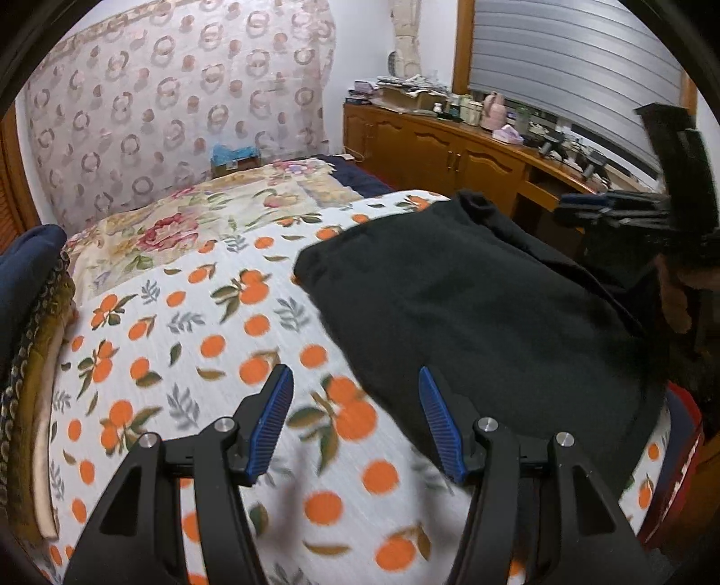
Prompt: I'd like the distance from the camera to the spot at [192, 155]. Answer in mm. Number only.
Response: 1432

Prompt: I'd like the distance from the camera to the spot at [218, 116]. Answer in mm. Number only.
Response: 1366

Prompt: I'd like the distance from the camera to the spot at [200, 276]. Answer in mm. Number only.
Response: 241

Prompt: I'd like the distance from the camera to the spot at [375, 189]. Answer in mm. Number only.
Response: 1017

